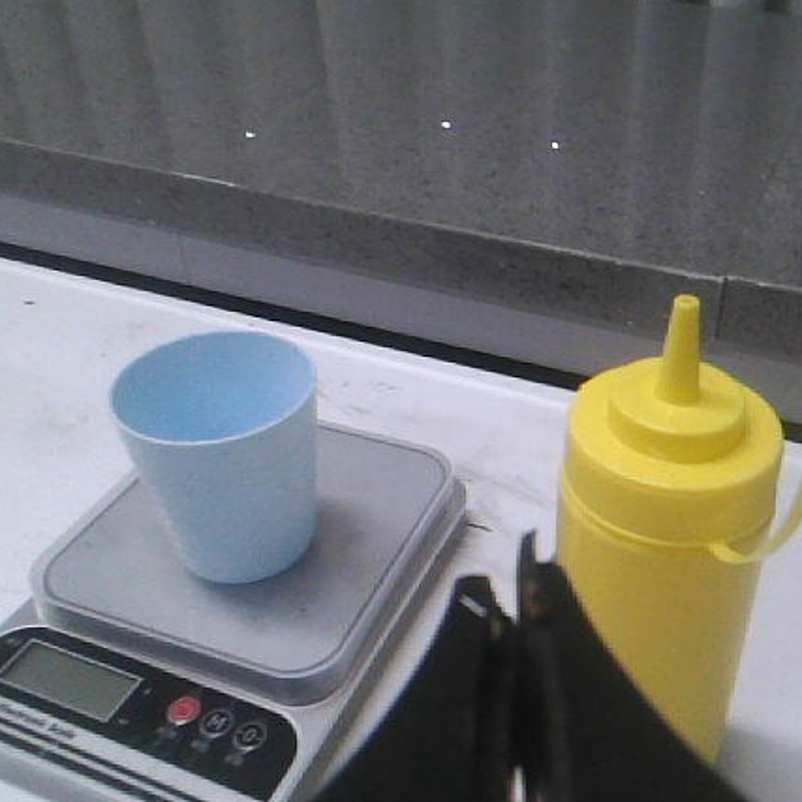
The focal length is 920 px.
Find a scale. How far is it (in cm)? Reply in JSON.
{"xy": [156, 697], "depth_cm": 35.0}
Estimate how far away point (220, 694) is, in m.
0.351
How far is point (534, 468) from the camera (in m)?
0.500
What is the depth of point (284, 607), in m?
0.368
